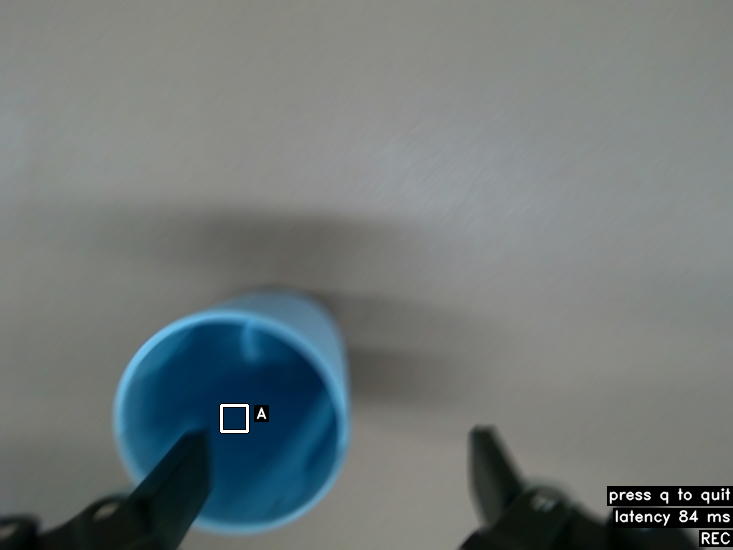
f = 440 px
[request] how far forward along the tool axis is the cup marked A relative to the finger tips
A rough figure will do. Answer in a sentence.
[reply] The axial distance from the jaws to the cup marked A is 0.04 metres.
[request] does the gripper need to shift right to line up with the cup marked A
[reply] no
